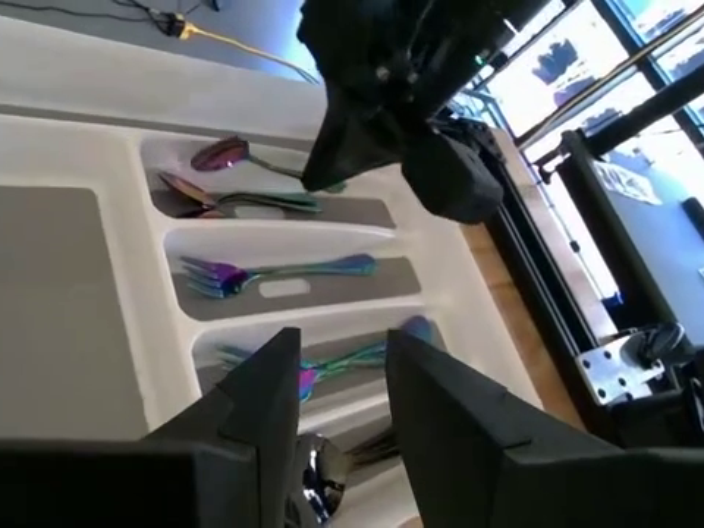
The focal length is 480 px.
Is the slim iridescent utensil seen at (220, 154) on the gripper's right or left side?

left

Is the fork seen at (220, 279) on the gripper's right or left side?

left

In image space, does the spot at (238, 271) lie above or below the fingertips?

above

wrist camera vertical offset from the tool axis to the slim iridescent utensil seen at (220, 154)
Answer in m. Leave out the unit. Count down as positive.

-0.018

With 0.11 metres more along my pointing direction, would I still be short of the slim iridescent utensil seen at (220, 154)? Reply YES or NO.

YES

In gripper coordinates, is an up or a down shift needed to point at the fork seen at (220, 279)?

down

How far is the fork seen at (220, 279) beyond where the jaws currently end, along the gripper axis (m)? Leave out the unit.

0.184

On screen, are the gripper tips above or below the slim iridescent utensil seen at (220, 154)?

below

